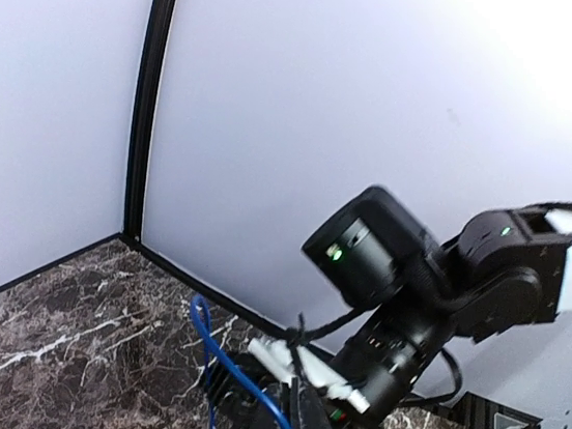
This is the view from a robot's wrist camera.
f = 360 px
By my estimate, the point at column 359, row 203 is 9 inches from the camera.
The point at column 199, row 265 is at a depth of 26 inches.
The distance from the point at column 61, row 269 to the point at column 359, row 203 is 21 inches.
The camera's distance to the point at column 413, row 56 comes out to 16 inches.
